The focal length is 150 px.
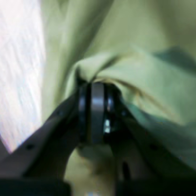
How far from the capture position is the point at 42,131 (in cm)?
7.1

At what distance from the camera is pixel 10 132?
0.58 meters

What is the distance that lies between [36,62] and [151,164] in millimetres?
284

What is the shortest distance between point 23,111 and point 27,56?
171 millimetres

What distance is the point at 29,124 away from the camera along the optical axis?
401 mm

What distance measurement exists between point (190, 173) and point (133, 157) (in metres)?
0.02

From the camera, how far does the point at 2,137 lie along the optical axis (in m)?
0.69

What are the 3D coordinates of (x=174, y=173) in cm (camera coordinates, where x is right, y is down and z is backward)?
(2.7, 2.6, -5.2)

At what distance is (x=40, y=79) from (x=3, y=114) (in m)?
0.41

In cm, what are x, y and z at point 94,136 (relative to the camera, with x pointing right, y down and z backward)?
(-0.3, 2.6, -9.9)

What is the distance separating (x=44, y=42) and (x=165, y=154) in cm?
24.8

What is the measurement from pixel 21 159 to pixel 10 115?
1.769 ft

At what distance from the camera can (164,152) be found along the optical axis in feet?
0.20

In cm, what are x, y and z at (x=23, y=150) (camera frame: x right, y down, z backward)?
(-3.1, 2.2, -6.1)

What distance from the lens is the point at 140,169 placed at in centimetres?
6.2

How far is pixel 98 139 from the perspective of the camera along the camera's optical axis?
0.10 metres

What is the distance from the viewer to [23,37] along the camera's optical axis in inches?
11.55

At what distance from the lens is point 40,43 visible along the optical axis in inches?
10.02
